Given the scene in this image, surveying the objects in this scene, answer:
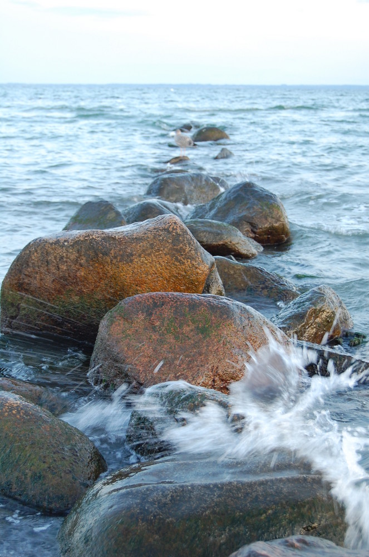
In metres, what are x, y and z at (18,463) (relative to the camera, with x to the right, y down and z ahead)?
(-0.79, 0.88, 2.71)

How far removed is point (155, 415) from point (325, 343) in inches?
90.0

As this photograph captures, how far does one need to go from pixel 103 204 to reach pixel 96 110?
2987cm

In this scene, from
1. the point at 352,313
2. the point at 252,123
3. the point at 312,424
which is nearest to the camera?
the point at 312,424

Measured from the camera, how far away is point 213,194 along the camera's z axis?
10.6 meters

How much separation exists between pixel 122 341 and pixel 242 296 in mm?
2279

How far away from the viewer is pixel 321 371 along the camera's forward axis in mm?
4180

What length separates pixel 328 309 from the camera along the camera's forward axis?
492 cm

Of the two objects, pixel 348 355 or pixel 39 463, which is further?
pixel 348 355

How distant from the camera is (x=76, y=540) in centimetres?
233

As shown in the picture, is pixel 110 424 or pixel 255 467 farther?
pixel 110 424

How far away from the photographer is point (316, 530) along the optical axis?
2293 mm

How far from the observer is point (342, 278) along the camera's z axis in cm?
680

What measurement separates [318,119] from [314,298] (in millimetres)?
29242

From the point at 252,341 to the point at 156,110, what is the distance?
36976 mm

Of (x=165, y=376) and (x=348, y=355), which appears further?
(x=348, y=355)

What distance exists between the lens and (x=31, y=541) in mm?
2514

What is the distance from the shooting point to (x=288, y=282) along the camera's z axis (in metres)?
6.03

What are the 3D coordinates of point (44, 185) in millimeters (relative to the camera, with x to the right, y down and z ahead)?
(-3025, -2011, 12211)

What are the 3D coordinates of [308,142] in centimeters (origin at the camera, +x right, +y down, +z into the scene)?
(447, -488, 2039)

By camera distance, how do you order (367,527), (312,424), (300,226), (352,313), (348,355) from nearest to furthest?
(367,527)
(312,424)
(348,355)
(352,313)
(300,226)

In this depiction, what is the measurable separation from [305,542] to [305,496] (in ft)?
1.04

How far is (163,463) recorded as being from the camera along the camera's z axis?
2648mm
